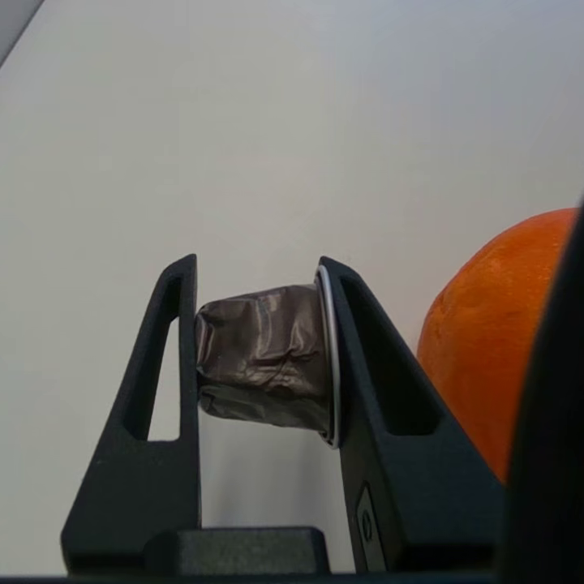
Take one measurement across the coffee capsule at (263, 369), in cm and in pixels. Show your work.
Actual size ~ 3.6 cm
Edge pixels: (258, 292), (268, 424)
Size in pixels = sqrt((268 - 258)**2 + (424 - 292)**2) = 132 px
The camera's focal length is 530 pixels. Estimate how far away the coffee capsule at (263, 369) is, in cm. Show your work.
Depth = focal length * actual size / size in pixels = 530 * 3.6 / 132 = 14.5 cm
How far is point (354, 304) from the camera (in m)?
0.14
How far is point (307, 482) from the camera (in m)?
0.16
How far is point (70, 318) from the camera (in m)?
0.20
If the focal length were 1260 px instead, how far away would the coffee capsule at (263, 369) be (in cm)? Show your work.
Depth = focal length * actual size / size in pixels = 1260 * 3.6 / 132 = 34.4 cm
